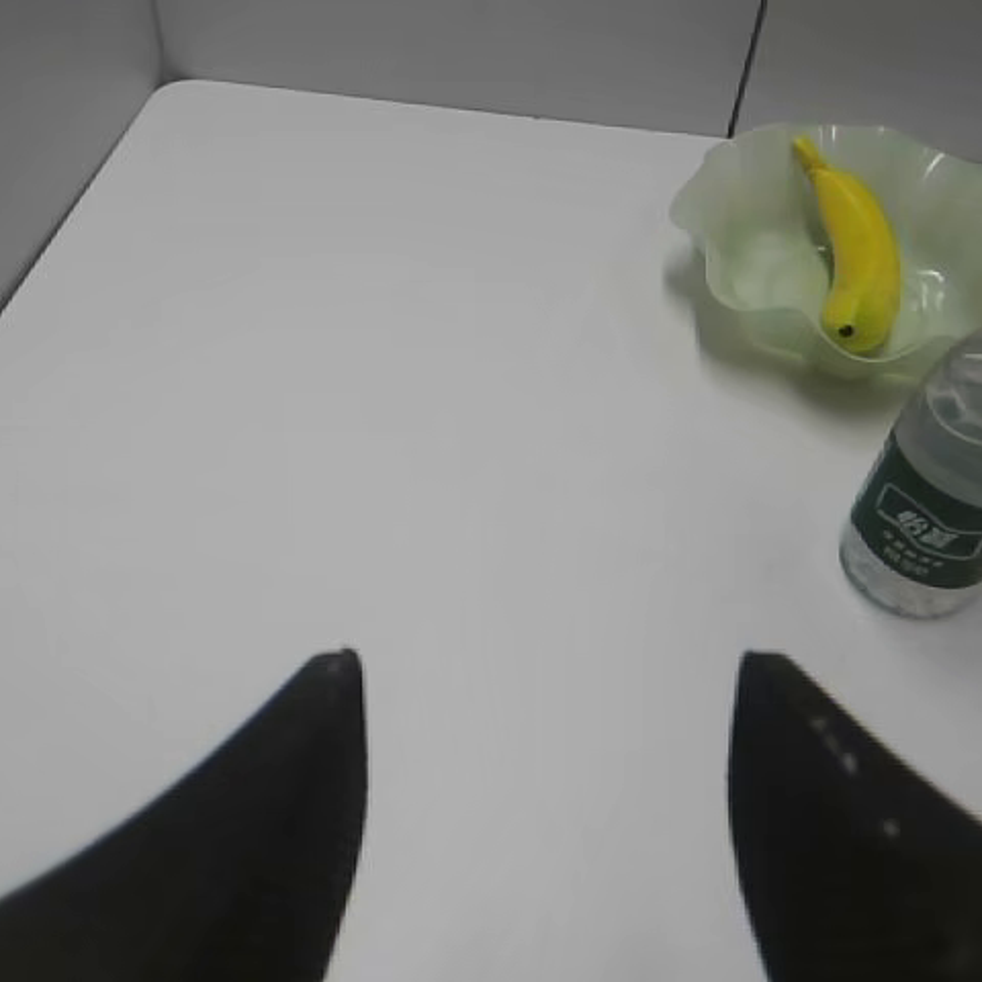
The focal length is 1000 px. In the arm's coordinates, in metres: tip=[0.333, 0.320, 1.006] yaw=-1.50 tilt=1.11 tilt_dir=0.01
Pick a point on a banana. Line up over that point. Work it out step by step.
Banana: at (862, 301)
Going straight down, the gripper lands: below the image
Error right in the image ≈ 0.182 m
Error up in the image ≈ 0.329 m
Image right, in the arm's axes = (cos(yaw), sin(yaw)) = (cos(-1.50), sin(-1.50)) = (0.071, -0.997)
Image up, in the arm's axes = (-sin(yaw), cos(yaw)) = (0.997, 0.071)
Move = error right × image right + error up × image up = 0.182 × (0.071, -0.997) + 0.329 × (0.997, 0.071) = (0.341, -0.158) m
Goal = tip + move = (0.333, 0.320) + (0.341, -0.158) = (0.674, 0.162) m
Distance to move = √(0.341² + (-0.158)²) = 0.376 m
Lined up before moving (within 0.02 m)? 0.376 ≥ 0.02, so no
